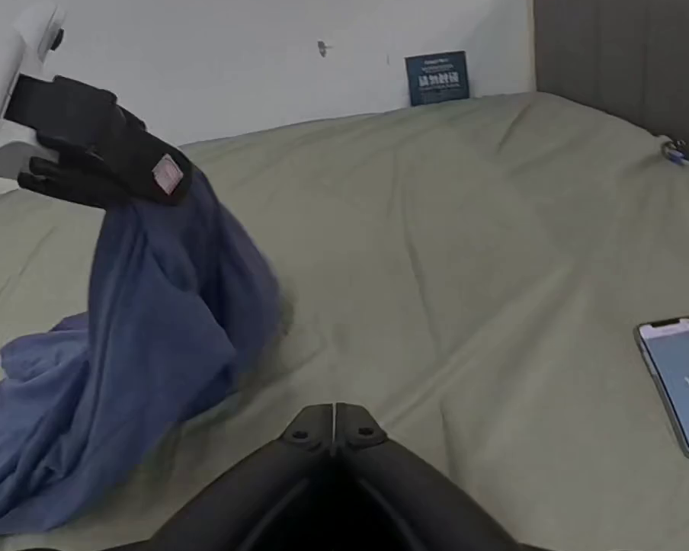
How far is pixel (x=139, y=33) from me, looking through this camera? 96 cm.
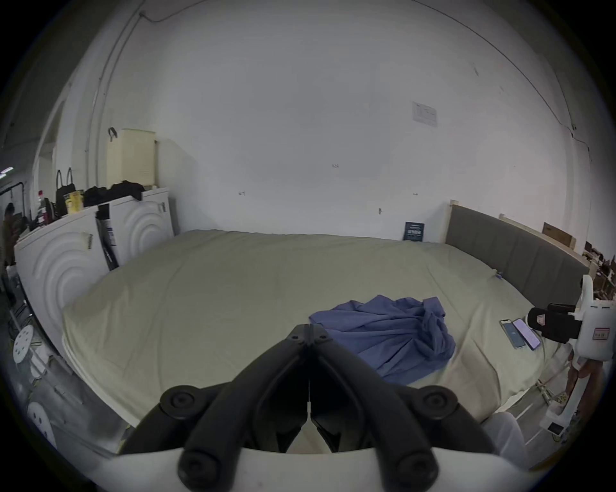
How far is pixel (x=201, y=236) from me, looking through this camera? 106 cm.
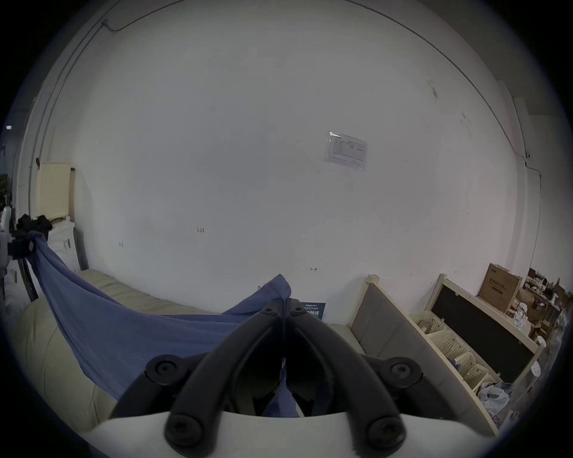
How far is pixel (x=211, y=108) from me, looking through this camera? 66 cm.
